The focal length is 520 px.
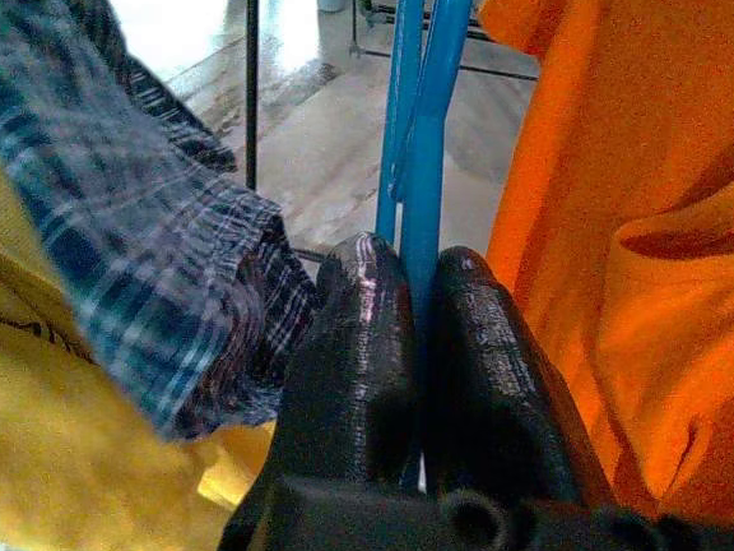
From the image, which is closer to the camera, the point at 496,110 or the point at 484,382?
the point at 484,382

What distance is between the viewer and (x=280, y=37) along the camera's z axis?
41.46 inches

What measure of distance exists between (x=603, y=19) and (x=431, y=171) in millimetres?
248

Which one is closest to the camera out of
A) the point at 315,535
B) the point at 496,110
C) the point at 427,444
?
the point at 315,535

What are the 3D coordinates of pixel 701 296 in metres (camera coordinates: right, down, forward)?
(0.137, 0.009, 0.213)

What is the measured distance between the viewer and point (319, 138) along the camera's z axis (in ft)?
2.988

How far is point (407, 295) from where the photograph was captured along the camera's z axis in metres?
0.076

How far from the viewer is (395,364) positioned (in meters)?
0.062

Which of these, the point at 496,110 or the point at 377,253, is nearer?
the point at 377,253

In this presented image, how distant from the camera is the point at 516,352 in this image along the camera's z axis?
6.6 cm

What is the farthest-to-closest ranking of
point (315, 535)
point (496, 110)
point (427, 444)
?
point (496, 110)
point (427, 444)
point (315, 535)

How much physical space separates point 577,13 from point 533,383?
28.8cm

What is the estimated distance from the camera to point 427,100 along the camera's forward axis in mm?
88

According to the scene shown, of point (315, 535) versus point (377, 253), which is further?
point (377, 253)

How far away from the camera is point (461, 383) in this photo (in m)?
0.066

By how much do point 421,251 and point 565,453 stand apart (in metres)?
0.039

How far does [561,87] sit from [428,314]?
10.61 inches

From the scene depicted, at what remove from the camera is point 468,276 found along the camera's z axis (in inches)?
3.18

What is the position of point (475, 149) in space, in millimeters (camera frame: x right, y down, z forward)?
(190, -219, 899)

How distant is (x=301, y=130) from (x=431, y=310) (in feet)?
2.914

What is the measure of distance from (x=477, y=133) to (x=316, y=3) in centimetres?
49.0

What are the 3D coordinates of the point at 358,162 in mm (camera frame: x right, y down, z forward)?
(-15, -193, 881)

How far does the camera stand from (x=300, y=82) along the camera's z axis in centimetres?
98.2
